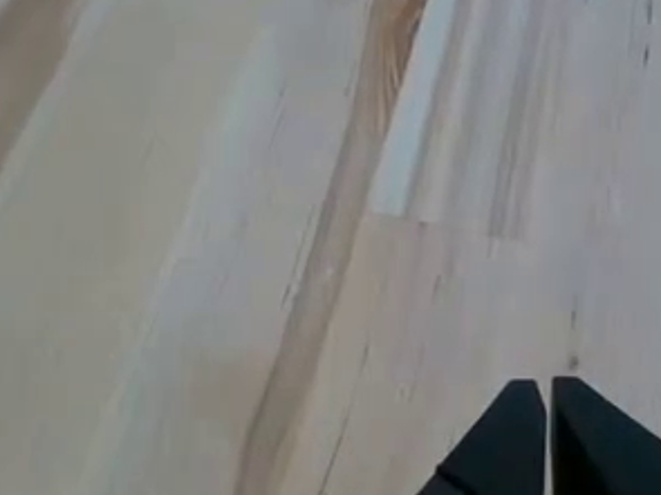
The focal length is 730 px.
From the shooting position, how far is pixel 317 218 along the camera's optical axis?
0.616 ft

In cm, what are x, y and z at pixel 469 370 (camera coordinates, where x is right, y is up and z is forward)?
(3.2, -2.8, 16.4)

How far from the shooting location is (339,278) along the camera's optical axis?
0.179 meters

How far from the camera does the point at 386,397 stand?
0.165 metres

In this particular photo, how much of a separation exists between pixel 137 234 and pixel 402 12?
95 millimetres

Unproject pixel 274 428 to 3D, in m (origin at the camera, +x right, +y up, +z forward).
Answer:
(-0.012, -0.041, 0.166)

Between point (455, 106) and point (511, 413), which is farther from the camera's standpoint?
point (455, 106)

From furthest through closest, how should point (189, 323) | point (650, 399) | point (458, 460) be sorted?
point (189, 323) > point (650, 399) > point (458, 460)

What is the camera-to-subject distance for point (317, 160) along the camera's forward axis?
0.195m

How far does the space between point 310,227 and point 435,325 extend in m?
0.041

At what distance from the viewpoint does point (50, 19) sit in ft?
0.752

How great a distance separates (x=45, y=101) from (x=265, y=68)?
59 mm

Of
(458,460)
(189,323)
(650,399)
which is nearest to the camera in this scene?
(458,460)

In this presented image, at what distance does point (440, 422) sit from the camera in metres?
0.160

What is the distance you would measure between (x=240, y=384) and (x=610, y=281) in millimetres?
90

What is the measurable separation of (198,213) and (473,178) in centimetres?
7.0

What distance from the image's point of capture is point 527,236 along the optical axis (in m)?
0.176

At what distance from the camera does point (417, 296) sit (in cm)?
17.4

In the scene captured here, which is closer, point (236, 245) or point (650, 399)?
point (650, 399)

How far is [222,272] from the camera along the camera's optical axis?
185 millimetres

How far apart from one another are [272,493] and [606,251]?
3.78 inches

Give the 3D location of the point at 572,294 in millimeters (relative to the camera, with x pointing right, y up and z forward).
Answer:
(58, -11, 167)
